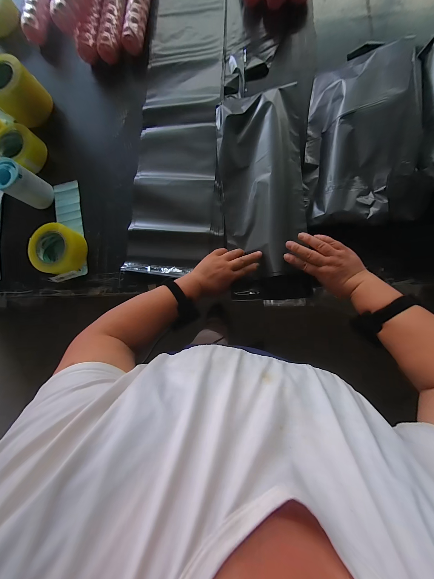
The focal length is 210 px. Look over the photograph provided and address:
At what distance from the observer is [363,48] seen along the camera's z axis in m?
0.49

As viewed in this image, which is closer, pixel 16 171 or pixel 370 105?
pixel 370 105

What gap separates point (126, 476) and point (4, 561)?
0.06 meters

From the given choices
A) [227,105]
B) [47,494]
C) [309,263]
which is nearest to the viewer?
[47,494]

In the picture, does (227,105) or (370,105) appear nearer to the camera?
(370,105)

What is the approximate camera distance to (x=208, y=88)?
1.918 feet

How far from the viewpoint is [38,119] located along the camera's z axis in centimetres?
62.3

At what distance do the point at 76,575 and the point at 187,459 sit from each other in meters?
0.07

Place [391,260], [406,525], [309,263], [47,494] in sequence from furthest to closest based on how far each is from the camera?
[391,260] → [309,263] → [406,525] → [47,494]

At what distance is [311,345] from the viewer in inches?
40.55

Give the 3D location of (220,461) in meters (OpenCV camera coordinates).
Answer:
(0.002, 0.130, 0.162)

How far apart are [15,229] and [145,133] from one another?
0.46 m

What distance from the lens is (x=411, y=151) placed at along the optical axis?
0.45 meters

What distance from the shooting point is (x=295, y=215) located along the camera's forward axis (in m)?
0.47

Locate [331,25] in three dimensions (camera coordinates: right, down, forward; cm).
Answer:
(29.6, -68.2, 55.5)

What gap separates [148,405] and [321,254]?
1.249ft

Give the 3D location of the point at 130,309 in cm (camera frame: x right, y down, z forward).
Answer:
(-14.3, 3.3, 35.5)

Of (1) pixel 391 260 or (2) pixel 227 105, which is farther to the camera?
(2) pixel 227 105

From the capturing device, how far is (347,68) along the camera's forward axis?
0.48m

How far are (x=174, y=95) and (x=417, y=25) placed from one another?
644 millimetres

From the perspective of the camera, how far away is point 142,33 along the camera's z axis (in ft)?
1.93

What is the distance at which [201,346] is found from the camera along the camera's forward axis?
0.957ft

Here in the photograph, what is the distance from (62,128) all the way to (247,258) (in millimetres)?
666
